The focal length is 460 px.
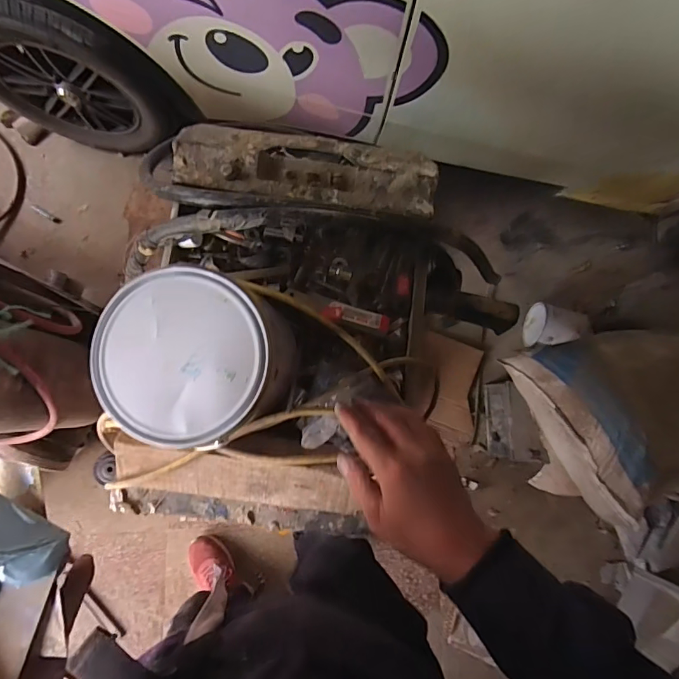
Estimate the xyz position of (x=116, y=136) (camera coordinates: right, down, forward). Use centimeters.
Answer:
(-66.6, -60.7, 136.5)

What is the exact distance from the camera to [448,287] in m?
0.635

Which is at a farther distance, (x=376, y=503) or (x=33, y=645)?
(x=376, y=503)

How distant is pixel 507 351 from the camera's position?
57.26 inches

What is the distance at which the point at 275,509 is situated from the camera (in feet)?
1.706

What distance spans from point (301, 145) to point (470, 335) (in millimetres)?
1058

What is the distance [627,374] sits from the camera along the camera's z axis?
994 mm

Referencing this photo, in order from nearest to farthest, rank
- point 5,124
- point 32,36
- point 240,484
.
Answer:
point 240,484, point 32,36, point 5,124

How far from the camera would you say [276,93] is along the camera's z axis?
3.483ft

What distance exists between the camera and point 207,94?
3.599 feet

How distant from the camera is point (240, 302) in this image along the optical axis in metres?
0.391

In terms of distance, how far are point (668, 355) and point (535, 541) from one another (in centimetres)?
67.6

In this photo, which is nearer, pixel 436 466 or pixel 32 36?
pixel 436 466

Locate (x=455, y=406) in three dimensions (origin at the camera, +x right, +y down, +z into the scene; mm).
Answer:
(358, 207, 1416)

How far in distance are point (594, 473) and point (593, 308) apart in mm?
712

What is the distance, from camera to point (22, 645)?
0.895 ft

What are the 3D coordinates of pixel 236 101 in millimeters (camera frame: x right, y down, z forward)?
(-248, -572, 1101)

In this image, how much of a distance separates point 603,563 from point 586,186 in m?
1.085

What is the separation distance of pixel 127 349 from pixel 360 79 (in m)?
0.871

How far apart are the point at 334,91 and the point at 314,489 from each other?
91.3 centimetres

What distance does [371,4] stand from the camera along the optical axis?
805mm

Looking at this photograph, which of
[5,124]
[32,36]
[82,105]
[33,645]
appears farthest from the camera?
[5,124]

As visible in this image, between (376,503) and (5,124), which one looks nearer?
(376,503)
